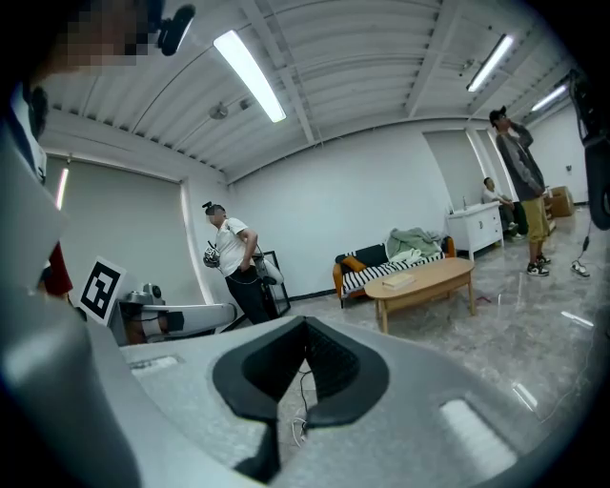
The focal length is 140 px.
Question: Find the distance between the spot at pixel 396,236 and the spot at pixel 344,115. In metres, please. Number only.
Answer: 2.27

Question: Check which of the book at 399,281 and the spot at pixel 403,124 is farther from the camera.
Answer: spot at pixel 403,124

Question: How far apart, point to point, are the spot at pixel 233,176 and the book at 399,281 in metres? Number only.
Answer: 3.39

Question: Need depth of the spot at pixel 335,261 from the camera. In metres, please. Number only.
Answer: 2.46

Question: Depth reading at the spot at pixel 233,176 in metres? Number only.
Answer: 2.77

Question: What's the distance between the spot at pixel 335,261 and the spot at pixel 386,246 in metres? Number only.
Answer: 0.88

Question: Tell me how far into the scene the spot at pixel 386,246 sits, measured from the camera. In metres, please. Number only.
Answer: 2.15

